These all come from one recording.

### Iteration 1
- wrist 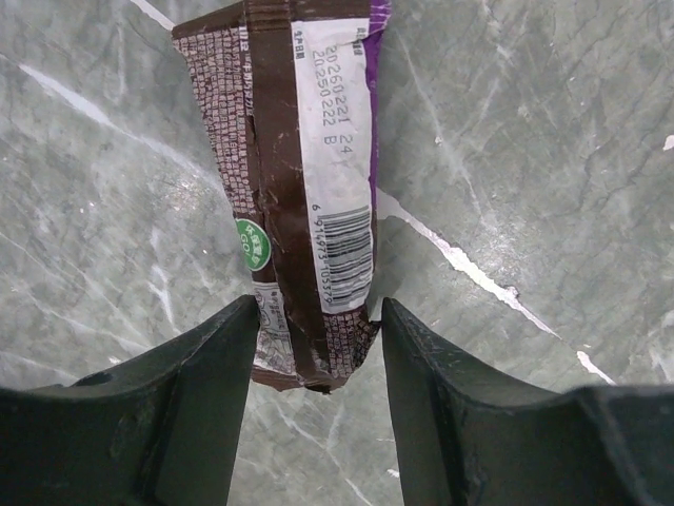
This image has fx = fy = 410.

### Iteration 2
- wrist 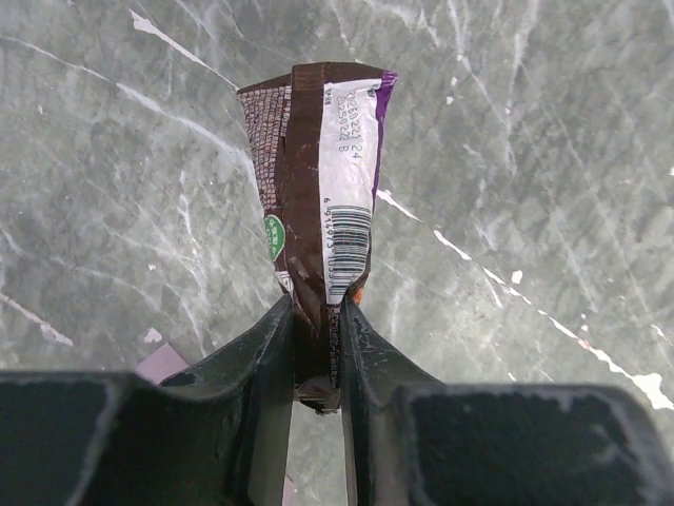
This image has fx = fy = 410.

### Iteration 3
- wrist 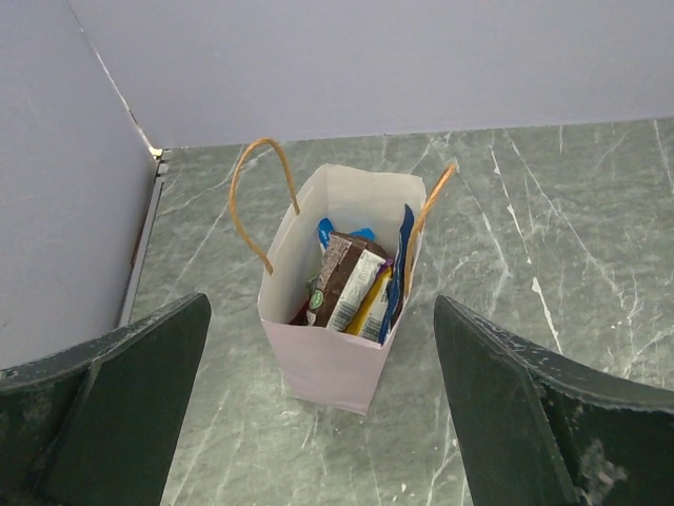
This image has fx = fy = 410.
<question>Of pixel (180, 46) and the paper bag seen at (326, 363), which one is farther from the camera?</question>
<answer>pixel (180, 46)</answer>
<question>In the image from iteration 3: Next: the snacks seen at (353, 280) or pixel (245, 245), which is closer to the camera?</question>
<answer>the snacks seen at (353, 280)</answer>
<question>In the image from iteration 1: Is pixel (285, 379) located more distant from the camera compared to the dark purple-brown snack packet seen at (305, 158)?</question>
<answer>yes</answer>
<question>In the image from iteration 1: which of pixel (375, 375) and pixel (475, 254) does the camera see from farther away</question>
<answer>pixel (375, 375)</answer>
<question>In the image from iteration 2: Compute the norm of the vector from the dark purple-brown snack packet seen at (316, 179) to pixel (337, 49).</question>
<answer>14.9 cm</answer>
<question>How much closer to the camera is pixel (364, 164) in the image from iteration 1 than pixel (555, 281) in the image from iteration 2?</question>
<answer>16.3 cm</answer>
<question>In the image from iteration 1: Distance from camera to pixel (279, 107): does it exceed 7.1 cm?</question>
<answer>yes</answer>
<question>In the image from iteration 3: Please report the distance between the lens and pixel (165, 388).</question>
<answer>11.4 cm</answer>
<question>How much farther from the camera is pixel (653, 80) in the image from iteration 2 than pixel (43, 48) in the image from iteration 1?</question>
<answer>10.7 cm</answer>
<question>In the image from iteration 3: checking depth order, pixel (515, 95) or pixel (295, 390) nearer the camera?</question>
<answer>pixel (295, 390)</answer>
